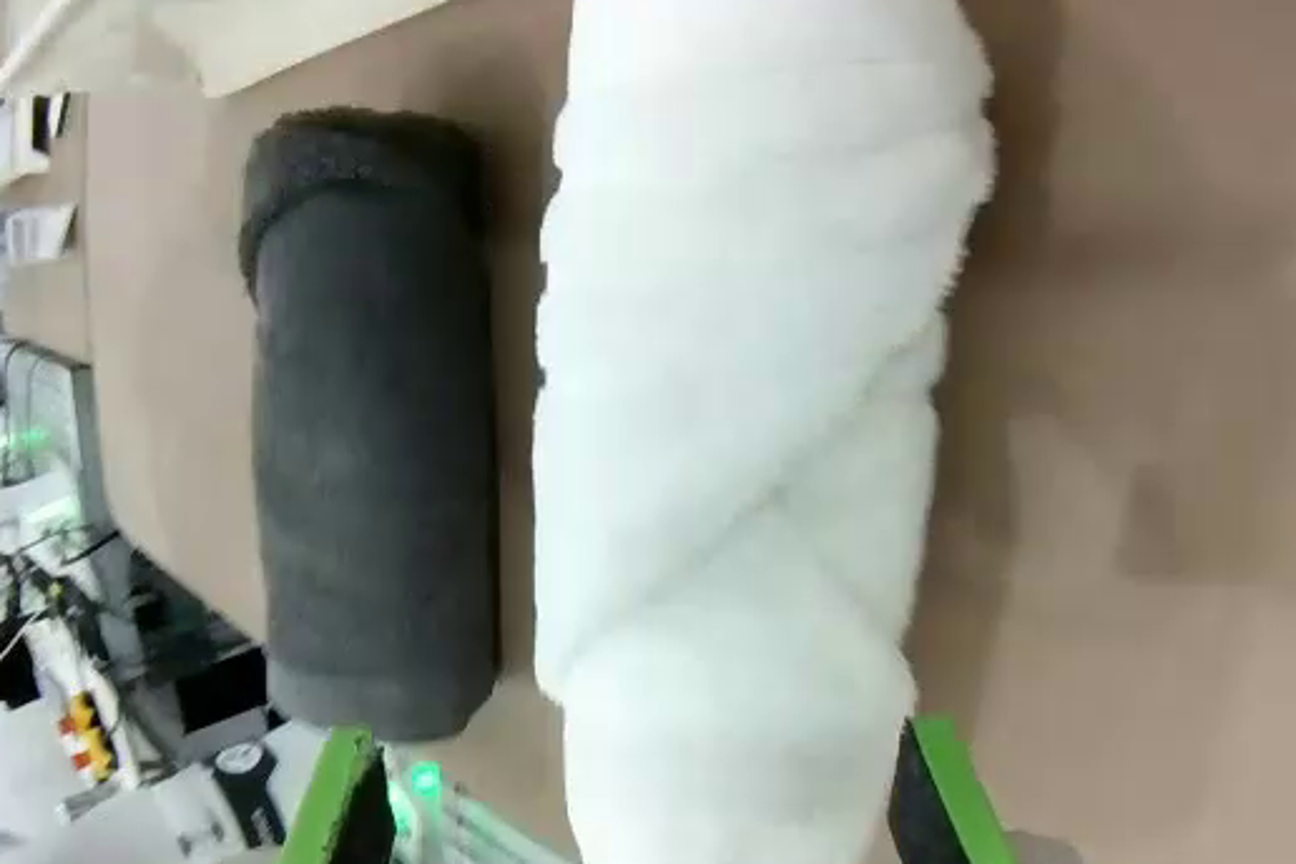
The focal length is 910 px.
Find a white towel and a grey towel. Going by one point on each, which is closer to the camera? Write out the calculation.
White towel: pixel (767, 400), depth: about 15.9 cm
Grey towel: pixel (372, 425), depth: about 26.6 cm
Depths: 15.9 < 26.6
Closer: white towel
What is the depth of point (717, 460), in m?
0.162
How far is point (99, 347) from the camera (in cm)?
64.1
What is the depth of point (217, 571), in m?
0.533
